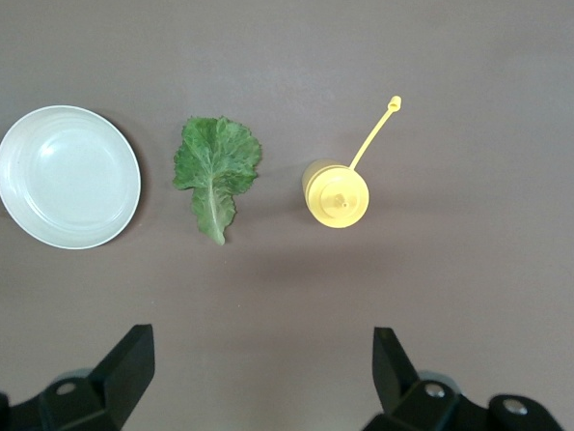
### If a wiper moved rightward across the whole photo, which would it pass later, the leaf at 217,158 or the yellow squeeze bottle at 335,189?
the yellow squeeze bottle

### To come at the leaf at 217,158 from its side facing the gripper, should you approach it from its right or left, in the camera's view?
right

